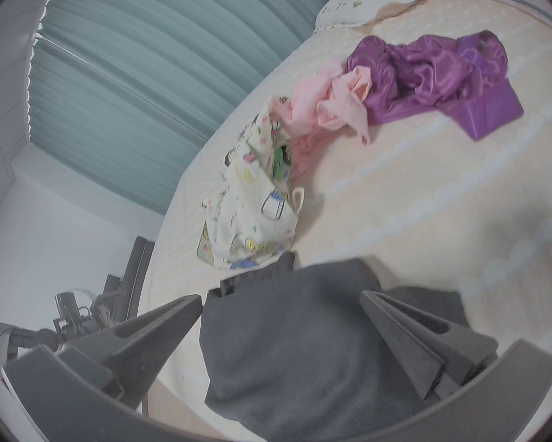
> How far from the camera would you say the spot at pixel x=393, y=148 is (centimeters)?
16.5
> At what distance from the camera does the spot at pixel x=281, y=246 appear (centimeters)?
21.8
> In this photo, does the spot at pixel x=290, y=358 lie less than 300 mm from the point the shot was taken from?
yes
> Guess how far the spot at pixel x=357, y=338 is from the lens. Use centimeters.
9.7
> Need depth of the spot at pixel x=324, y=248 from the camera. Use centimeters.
18.7
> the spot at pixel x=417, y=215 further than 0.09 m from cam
yes
